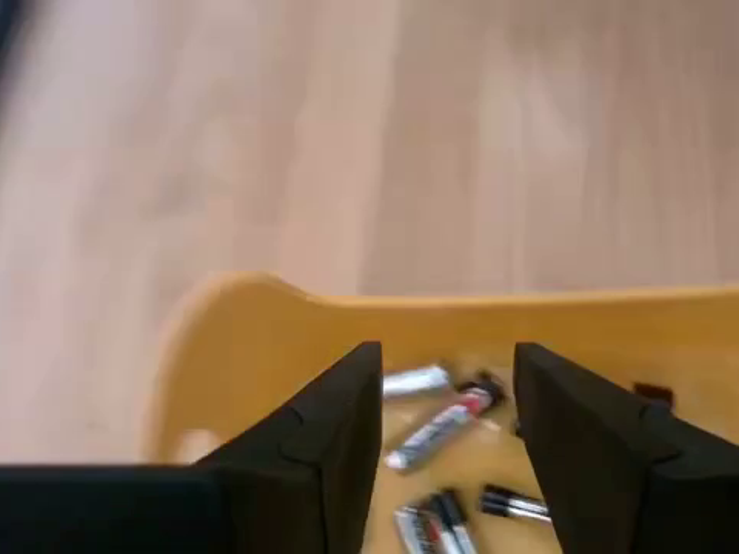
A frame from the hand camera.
**In the actual world, the spot at (414, 307) is how far from the spot at (716, 396)?**
The distance is about 4.2 inches.

**How far from the camera would you say the spot at (368, 353) is?**
3.9 inches.

**Depth reading at the spot at (239, 42)?**
It's 11.2 inches away.

**How far does the spot at (156, 125) lie from the point of view of this shot?**
I'd estimate 11.4 inches.

**Which sits closer to the camera, the spot at (414, 307) or the spot at (462, 250), in this frame?**
the spot at (414, 307)

**Give me the range from the camera to the spot at (274, 40).**
The depth is 10.8 inches.

